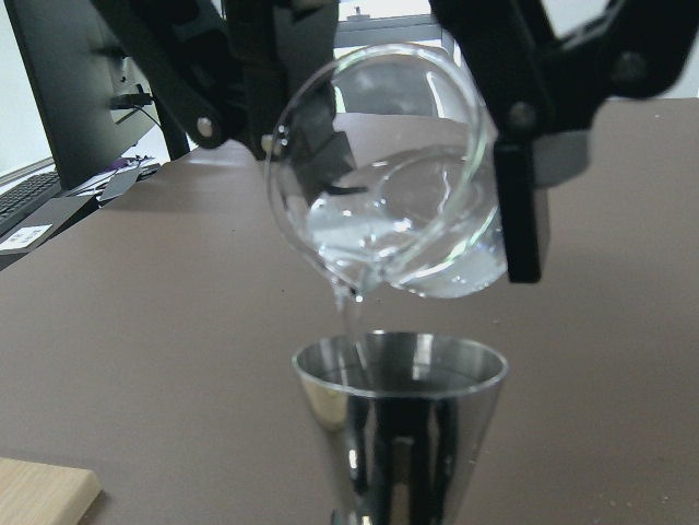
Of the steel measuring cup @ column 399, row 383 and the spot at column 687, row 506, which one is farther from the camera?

spot at column 687, row 506

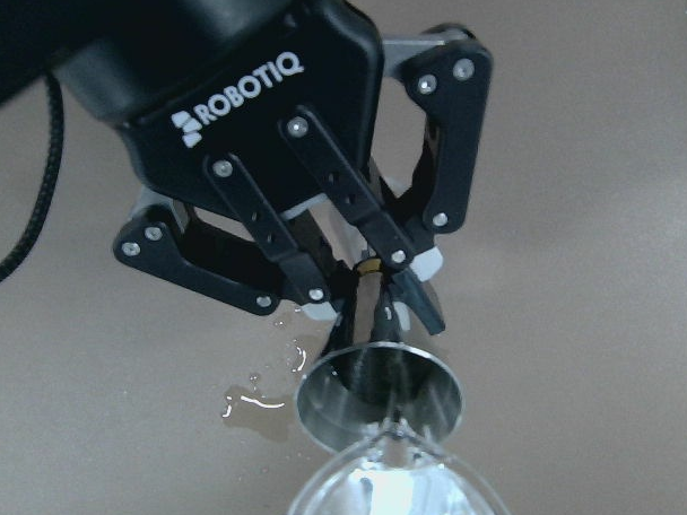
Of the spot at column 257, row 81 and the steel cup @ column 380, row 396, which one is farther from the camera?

steel cup @ column 380, row 396

